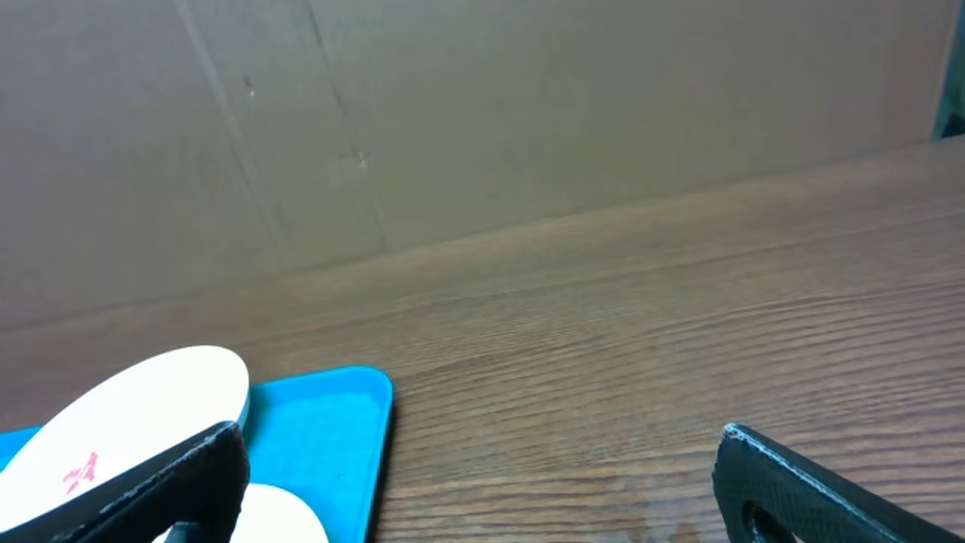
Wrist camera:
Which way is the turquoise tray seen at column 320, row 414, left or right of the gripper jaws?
I'd say left.
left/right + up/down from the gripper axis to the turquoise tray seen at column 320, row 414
It's 125 mm left and 190 mm down in the gripper's frame.
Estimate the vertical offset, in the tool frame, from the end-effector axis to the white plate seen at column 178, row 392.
The TCP, moving up or down in the end effector's frame to center on the white plate seen at column 178, row 392, needs to go 202 mm down.
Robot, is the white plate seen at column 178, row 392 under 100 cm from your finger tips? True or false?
true
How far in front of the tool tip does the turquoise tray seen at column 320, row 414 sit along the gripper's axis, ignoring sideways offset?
Roughly 227 mm.
